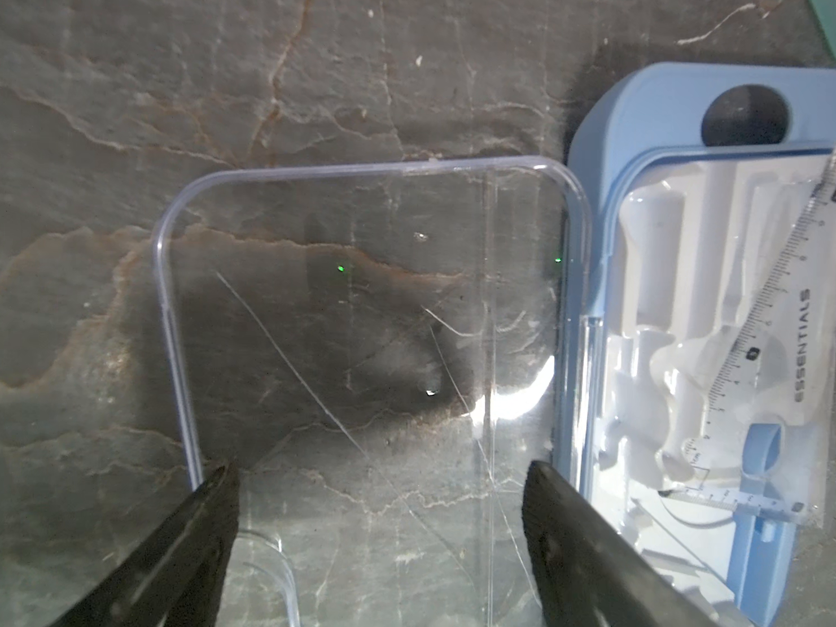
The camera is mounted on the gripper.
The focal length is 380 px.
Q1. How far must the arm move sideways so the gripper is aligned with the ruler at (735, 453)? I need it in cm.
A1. 11.6 to the right

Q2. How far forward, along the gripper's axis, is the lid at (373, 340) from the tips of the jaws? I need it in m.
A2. 0.022

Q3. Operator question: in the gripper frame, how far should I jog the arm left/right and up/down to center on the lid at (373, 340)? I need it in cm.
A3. 0.2 to the left / 2.8 up

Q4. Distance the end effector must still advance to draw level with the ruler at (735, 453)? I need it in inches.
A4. 0.9

